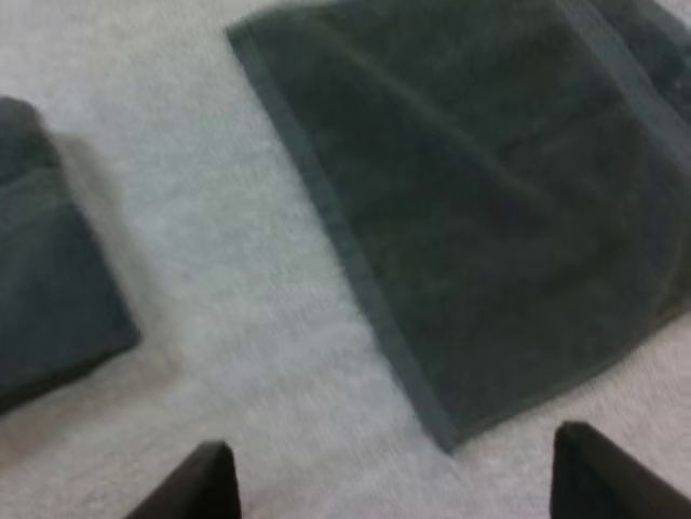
So how far away from us is pixel (x=361, y=415) in this picture? Measure in inches.
Answer: From the viewpoint of this photo, pixel (x=361, y=415) is 12.3 inches away.
camera to pixel (x=21, y=470) distance pls
Measure in inches.
Answer: Along the camera's viewing axis, pixel (x=21, y=470) is 11.0 inches out.
Pixel (x=242, y=267) is how far from pixel (x=512, y=350)? Measure in inches.
Answer: The segment joining pixel (x=512, y=350) and pixel (x=242, y=267) has a length of 5.6 inches.
Depth to pixel (x=242, y=267), please. Measure in inches.
Answer: The camera is separated from pixel (x=242, y=267) by 13.2 inches.
Okay, pixel (x=432, y=106) versus pixel (x=40, y=236): which one's closer to the camera?
Answer: Comparing how far pixel (x=432, y=106) and pixel (x=40, y=236) are from the camera, the nearer is pixel (x=40, y=236).
Quick one: depth of pixel (x=512, y=350)? Measure in inches.
Answer: Pixel (x=512, y=350) sits 13.1 inches from the camera.
